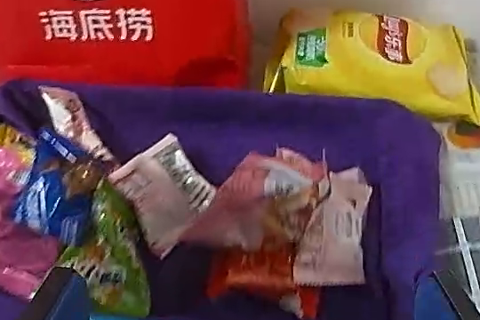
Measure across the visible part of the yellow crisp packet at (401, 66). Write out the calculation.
Actual span ≈ 18.3 cm
Opposite edges: (276, 42), (475, 81)
Span in pixels = √((475 − 276)² + (81 − 42)²) = 203 px
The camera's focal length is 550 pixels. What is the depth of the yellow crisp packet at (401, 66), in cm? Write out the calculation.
Depth = focal length × actual span / span in pixels = 550 × 18.3 / 203 = 49.6 cm
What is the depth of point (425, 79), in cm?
45.7
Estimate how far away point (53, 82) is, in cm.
46.2
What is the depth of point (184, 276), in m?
0.350
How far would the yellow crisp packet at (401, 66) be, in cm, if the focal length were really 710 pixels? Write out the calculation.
Depth = focal length × actual span / span in pixels = 710 × 18.3 / 203 = 64.0 cm
